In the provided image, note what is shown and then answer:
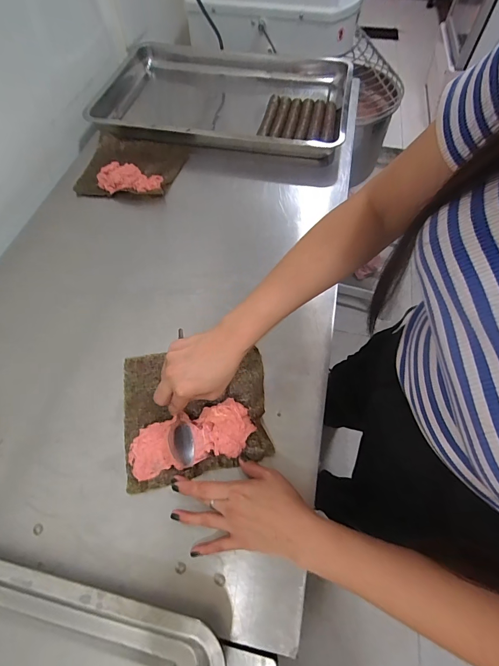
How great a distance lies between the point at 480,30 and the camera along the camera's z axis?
153.7 centimetres

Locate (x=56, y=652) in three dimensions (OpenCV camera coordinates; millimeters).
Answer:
(-195, 323, 344)

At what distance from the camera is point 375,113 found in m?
1.129

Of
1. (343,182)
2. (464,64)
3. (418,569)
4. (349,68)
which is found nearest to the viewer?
(418,569)

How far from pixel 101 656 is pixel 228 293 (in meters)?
0.471

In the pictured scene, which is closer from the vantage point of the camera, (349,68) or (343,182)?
(343,182)

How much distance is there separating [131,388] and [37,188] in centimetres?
52.5

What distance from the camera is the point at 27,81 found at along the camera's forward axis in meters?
0.735

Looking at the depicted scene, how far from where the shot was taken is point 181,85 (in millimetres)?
976

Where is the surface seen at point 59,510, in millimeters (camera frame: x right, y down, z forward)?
(-231, 217, 415)

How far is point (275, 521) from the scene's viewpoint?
1.151 ft

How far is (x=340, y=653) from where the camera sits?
959 millimetres

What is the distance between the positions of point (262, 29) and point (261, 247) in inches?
34.06

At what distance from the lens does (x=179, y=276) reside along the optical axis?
1.937 ft

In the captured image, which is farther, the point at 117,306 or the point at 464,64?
the point at 464,64

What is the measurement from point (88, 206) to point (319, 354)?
0.548m

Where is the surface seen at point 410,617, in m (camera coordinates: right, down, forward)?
(0.133, 0.234, 0.280)

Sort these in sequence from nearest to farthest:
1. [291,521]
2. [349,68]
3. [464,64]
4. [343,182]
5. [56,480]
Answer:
[291,521] < [56,480] < [343,182] < [349,68] < [464,64]

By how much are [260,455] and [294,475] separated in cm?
4.9

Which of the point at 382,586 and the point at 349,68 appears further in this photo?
the point at 349,68

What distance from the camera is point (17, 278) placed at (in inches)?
24.18

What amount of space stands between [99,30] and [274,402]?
120.1 cm

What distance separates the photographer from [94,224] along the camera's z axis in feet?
2.204
